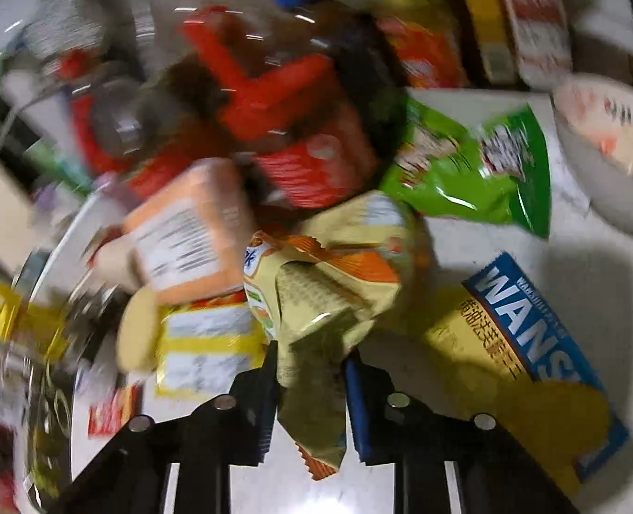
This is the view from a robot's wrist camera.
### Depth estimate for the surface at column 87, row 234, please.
369 mm

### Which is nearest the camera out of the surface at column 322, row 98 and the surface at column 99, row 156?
the surface at column 322, row 98

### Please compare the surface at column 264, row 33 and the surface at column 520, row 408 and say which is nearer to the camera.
the surface at column 520, row 408

